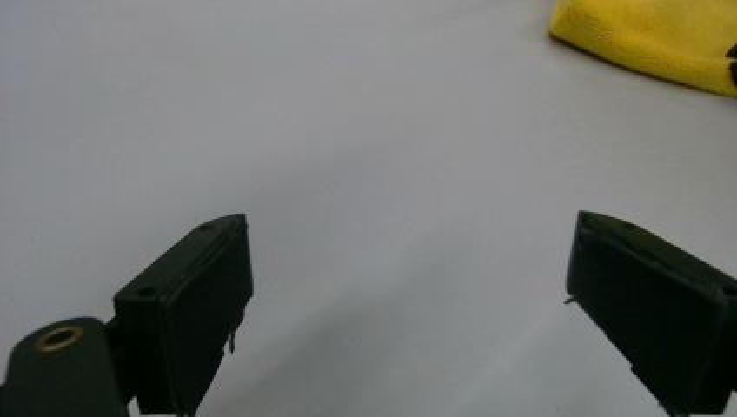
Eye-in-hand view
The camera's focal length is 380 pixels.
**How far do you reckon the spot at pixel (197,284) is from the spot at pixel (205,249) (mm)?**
They're about 9 mm apart.

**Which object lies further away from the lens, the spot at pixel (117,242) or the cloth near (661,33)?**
That would be the cloth near (661,33).

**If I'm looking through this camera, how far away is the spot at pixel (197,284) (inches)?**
It's about 2.8 in away.

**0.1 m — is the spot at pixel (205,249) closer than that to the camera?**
yes

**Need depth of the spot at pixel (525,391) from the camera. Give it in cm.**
Estimated at 12.9 cm.

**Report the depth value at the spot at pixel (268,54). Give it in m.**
Somewhere near 0.245 m.

